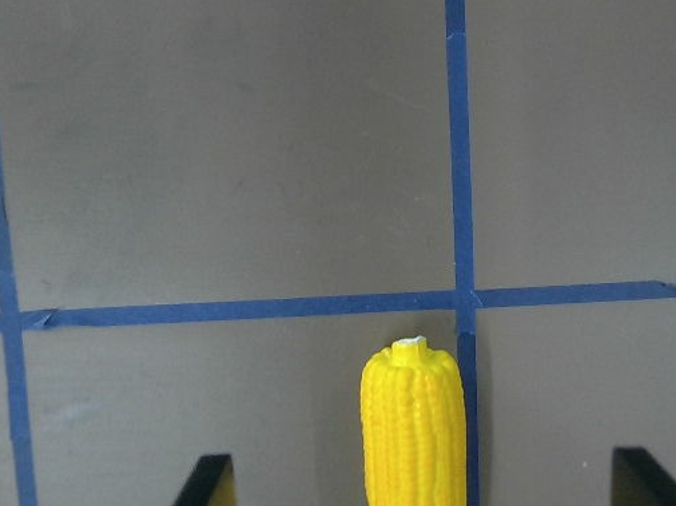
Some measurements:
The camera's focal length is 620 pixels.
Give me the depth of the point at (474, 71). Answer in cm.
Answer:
30.8
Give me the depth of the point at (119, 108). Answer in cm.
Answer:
31.5
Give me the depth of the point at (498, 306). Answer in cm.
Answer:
32.1
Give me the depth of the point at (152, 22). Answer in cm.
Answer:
31.0
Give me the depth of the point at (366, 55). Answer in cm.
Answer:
30.9
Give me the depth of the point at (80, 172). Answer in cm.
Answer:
32.0
